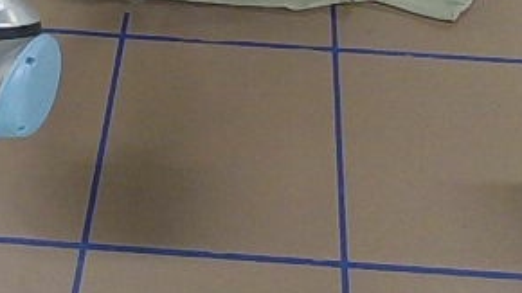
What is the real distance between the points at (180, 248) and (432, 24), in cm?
64.3
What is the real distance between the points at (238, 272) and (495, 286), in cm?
38.2
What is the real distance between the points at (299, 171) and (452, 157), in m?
0.26
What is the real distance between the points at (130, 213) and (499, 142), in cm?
62.7
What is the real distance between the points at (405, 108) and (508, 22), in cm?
29.9
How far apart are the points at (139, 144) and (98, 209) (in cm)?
12.9
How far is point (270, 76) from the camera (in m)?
1.20
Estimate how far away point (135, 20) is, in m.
1.27
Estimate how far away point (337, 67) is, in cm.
121.4
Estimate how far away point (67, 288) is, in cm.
98.3
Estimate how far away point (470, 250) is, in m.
1.02
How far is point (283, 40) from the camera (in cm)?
125.0
